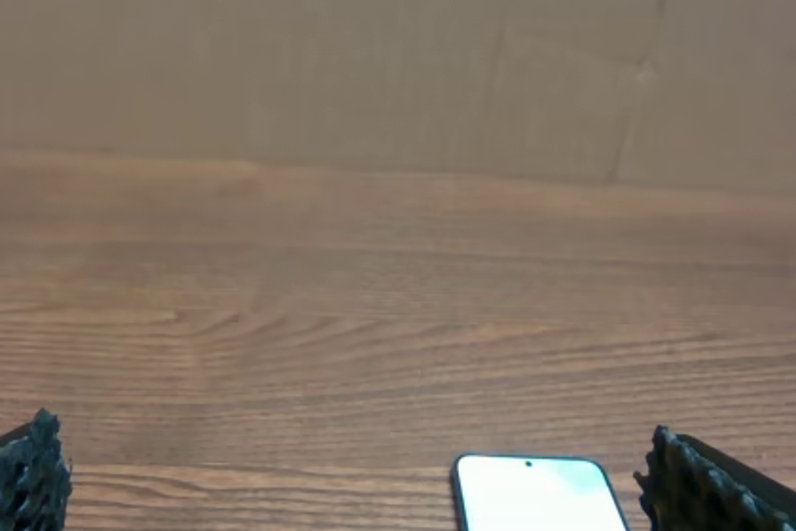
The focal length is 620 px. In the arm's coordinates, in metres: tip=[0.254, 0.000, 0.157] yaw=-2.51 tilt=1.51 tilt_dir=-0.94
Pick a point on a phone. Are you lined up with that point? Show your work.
Phone: pixel (542, 522)
Where the gripper would land if lowered vertically: below the picture
Offset right in the picture ≈ 0.100 m
Offset up in the picture ≈ 0.114 m
Picture right, in the arm's axes = (cos(yaw), sin(yaw)) = (cos(-2.51), sin(-2.51)) = (-0.807, -0.590)
Picture up, in the arm's axes = (-sin(yaw), cos(yaw)) = (0.590, -0.807)
Move = offset right × picture right + offset up × picture up = 0.100 × (-0.807, -0.590) + 0.114 × (0.590, -0.807) = (-0.013, -0.151) m
Goal = tip + move = (0.254, 0.000) + (-0.013, -0.151) = (0.241, -0.151) m
Length of the move = √((-0.013)² + (-0.151)²) = 0.152 m
Lined up (within 0.02 m)? 0.152 ≥ 0.02, so no
